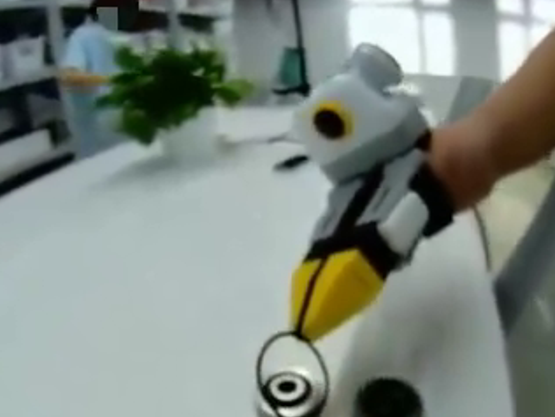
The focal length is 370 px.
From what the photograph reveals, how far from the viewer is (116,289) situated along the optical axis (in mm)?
359

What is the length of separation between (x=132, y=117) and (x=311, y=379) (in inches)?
29.16

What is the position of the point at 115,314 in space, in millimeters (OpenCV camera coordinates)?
(-153, 96, 318)

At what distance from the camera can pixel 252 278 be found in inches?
14.16

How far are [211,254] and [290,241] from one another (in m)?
0.092

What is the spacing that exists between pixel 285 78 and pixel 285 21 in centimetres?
296.4

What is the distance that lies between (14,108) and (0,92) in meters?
0.406

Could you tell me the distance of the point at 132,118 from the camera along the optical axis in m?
0.794

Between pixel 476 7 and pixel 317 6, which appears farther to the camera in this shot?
pixel 317 6

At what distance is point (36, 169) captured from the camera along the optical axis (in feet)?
7.812

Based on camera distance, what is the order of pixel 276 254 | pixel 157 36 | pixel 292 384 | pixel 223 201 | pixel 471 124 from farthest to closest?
pixel 157 36
pixel 223 201
pixel 276 254
pixel 471 124
pixel 292 384

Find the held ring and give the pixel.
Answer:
[292,363]

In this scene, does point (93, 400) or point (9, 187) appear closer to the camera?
point (93, 400)

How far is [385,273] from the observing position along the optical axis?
19.1cm

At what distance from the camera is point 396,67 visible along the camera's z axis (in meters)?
0.235

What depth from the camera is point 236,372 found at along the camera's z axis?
0.241m

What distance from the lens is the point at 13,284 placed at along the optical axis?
0.390 meters

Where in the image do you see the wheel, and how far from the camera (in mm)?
(292, 398), 196 mm

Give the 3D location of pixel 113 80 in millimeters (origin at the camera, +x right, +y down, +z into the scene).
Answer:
(-382, -326, 806)
